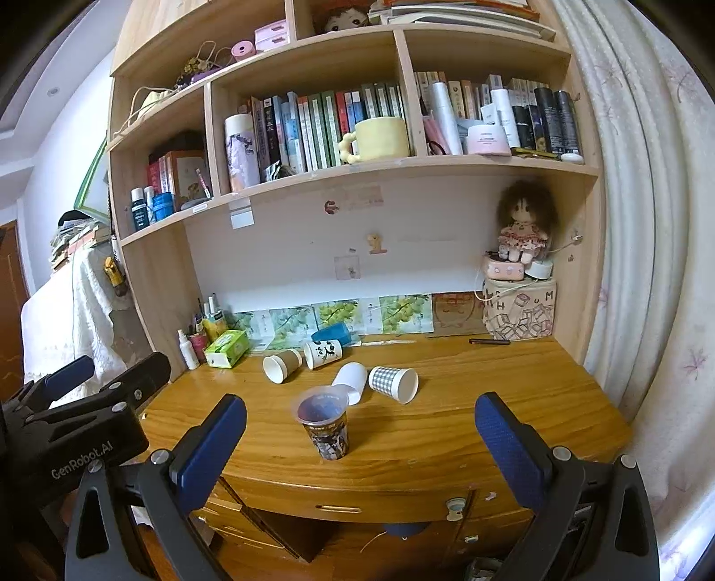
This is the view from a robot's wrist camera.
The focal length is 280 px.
Operator: Not the pixel distance, the real one: how far is the point at (339, 136) from the point at (131, 285), in cm? Number only.
Robot: 67.2
Operator: Point to a blue cup.
Robot: (332, 333)
Operator: Point to the grey checked cup, then give the depth in cm.
Robot: (393, 383), 51.8cm
Operator: What's the difference between how far the point at (441, 273) is and how far the white cup at (351, 376) is from the camera, in cm? Number only.
Robot: 21.0
Operator: What distance separates the brown paper cup at (281, 364) from the point at (529, 269), in cm? Number only.
Robot: 68.0
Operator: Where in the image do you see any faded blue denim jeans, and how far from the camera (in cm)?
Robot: Not in view.
